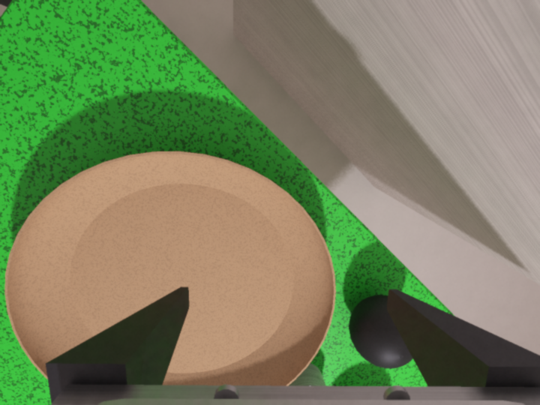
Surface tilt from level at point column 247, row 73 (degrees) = 0 degrees
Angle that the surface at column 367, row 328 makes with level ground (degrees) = 65 degrees
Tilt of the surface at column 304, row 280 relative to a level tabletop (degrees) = 31 degrees
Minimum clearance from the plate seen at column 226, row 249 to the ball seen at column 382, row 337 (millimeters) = 21 mm
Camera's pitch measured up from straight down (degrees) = 19 degrees
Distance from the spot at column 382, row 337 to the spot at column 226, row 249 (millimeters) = 136 mm
